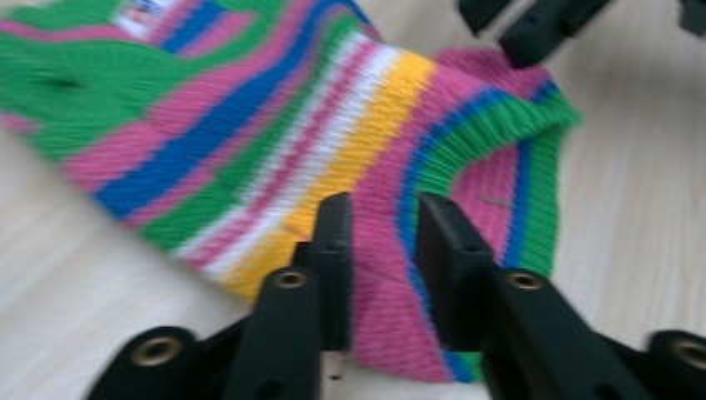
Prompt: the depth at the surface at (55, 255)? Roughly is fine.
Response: 124 millimetres

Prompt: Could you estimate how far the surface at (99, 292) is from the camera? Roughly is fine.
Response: 122 millimetres

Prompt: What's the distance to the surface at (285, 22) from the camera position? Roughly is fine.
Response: 174 millimetres

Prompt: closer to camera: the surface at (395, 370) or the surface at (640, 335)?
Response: the surface at (395, 370)

